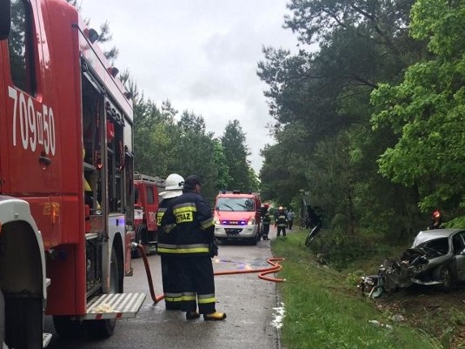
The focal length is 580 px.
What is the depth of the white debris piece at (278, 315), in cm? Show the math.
Endpoints: (280, 302), (276, 329)
Real span ≈ 39.8 cm
Span in the image = √((280 − 276)² + (329 − 302)²) = 27 px
Depth = focal length × real span / span in the image = 580 × 39.8 / 27 = 855.0 cm
